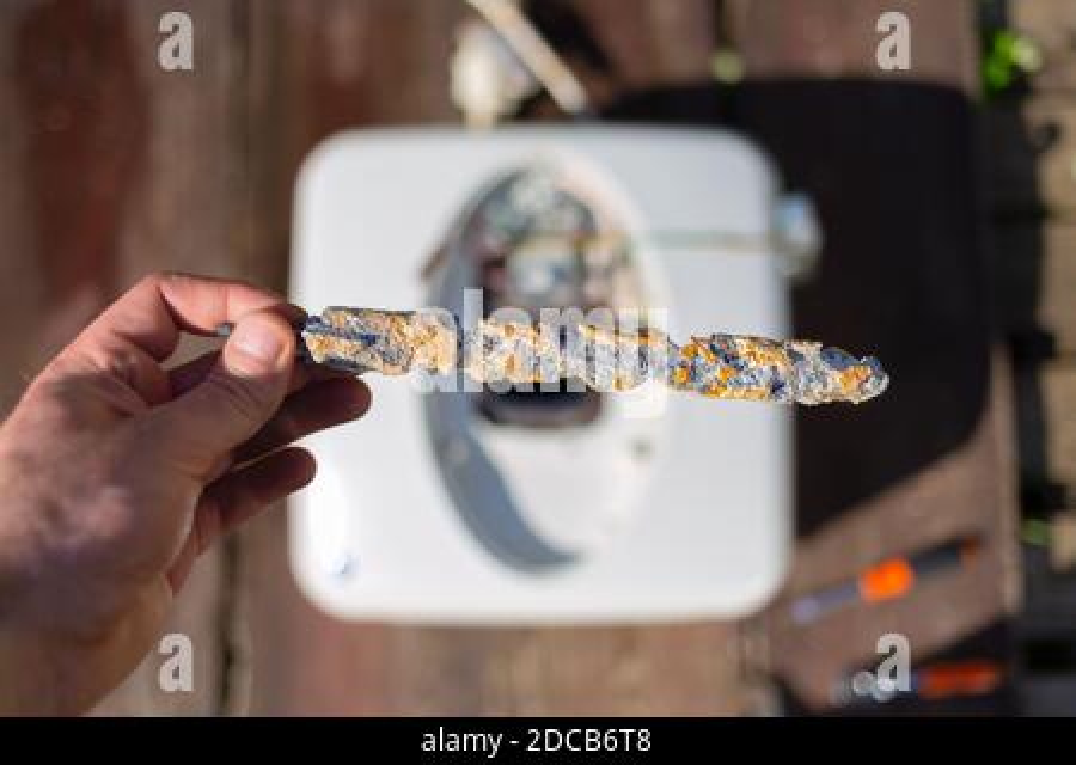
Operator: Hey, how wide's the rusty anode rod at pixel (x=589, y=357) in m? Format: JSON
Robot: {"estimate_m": 0.022}
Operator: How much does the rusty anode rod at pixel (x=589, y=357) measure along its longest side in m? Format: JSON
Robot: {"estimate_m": 0.235}
